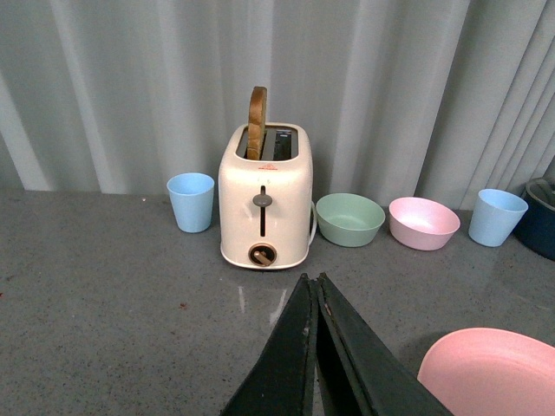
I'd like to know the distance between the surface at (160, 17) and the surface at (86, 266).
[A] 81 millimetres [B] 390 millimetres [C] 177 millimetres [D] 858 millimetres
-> B
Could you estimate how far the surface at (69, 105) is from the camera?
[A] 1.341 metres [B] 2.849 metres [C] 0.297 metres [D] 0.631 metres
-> D
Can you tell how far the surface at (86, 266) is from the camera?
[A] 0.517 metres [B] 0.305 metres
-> A
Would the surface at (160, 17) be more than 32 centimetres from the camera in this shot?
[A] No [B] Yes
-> B
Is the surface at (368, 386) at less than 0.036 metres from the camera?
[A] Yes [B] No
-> B
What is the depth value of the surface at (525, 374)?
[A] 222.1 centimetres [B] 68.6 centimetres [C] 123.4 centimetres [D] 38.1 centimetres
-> D
